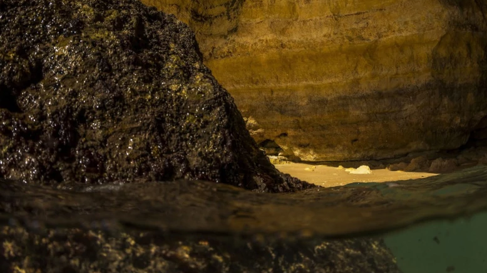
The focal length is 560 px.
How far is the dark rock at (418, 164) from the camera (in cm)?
680.9
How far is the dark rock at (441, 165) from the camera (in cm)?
650.6
